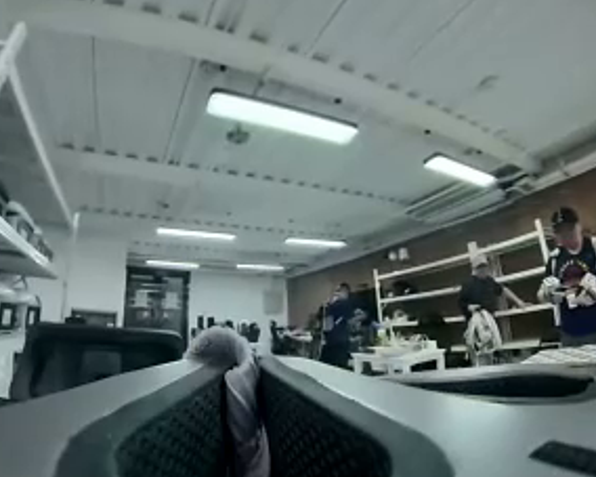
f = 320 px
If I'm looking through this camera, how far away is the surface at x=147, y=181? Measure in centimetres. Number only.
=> 363.2
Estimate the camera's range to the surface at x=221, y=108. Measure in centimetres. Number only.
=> 197.0
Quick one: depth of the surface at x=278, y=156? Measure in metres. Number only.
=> 3.387
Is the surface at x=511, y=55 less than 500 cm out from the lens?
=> Yes.
